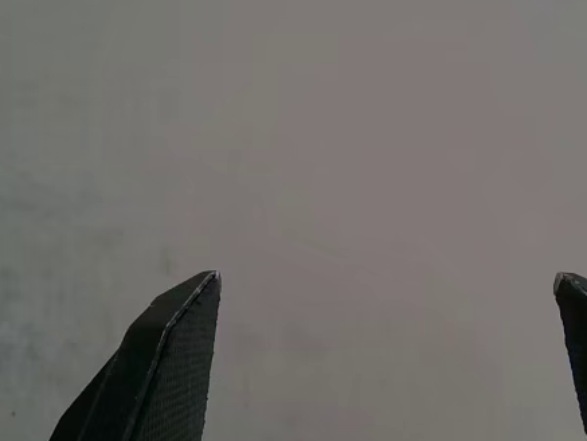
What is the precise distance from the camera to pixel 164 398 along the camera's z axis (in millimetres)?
75

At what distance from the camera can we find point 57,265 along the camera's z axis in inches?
6.88

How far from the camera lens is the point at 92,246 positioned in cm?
18.0

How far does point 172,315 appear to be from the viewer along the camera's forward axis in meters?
0.086

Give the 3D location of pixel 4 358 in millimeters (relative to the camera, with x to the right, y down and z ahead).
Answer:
(-84, 40, 159)

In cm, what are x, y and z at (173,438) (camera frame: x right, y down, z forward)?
(-1.7, 3.2, 7.8)

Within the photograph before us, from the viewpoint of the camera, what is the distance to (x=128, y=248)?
182mm

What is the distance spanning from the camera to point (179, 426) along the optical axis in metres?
0.081

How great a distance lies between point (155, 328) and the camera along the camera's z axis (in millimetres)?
82

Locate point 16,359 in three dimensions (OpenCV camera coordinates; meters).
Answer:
(-0.081, 0.041, 0.159)

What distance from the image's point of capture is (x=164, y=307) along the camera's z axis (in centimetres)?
9.0

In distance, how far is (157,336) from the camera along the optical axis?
0.264 ft
